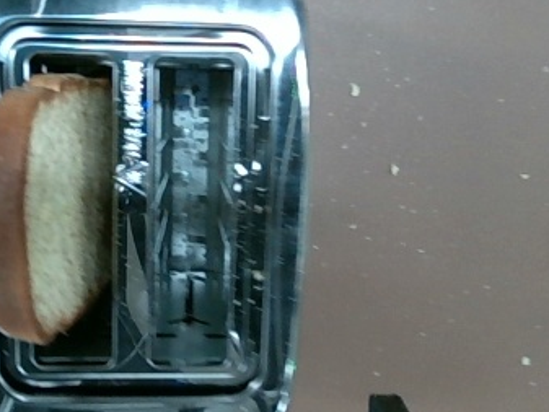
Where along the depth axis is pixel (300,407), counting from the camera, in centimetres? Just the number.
50.1
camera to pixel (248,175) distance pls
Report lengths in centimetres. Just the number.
27.7
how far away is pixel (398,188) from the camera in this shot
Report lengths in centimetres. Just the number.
47.8
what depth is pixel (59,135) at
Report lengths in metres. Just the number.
0.248
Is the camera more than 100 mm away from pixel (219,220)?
Yep
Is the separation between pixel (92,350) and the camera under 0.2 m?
Nope
